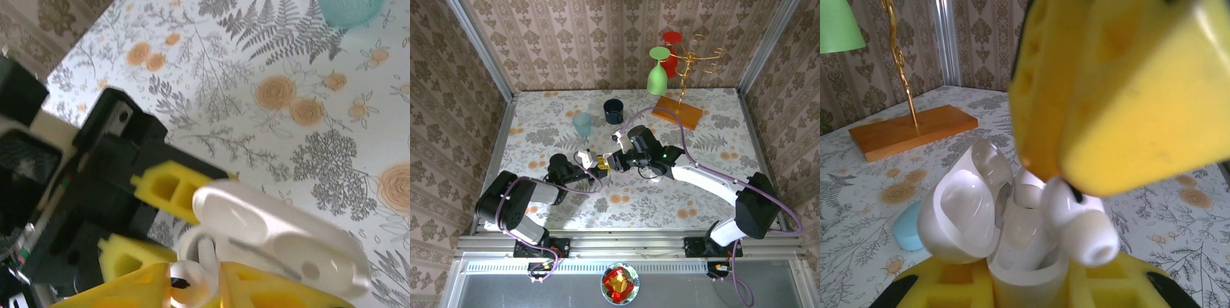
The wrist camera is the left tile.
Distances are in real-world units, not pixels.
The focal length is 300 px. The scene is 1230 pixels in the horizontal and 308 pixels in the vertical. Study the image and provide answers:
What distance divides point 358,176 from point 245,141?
107 millimetres

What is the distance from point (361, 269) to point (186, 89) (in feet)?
1.02

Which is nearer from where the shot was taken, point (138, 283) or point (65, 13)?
point (138, 283)

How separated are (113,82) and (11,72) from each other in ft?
1.19

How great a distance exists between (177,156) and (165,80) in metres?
0.28

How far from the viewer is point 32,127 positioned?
11.9 centimetres

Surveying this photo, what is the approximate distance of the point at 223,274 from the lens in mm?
82

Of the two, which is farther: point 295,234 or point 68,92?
point 68,92

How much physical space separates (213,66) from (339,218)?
21.9 centimetres

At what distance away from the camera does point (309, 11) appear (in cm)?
33.9

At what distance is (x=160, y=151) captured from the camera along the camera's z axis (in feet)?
0.41

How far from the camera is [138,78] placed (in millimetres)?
410

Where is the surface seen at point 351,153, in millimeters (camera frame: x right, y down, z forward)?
(127, 0, 264)

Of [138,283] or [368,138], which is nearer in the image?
[138,283]

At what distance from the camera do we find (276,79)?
1.058 feet

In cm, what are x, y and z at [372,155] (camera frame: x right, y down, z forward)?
(14.1, 0.1, 25.7)

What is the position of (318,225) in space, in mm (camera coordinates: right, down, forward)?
(34, 21, 91)

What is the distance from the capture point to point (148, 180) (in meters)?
0.12

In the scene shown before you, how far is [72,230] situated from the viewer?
0.414 feet

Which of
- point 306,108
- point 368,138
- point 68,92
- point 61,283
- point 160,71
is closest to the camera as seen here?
point 61,283

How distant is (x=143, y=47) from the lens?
42.9 centimetres

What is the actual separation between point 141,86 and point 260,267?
1.124 ft

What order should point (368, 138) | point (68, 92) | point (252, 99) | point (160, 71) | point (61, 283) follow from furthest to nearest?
point (68, 92)
point (160, 71)
point (252, 99)
point (368, 138)
point (61, 283)
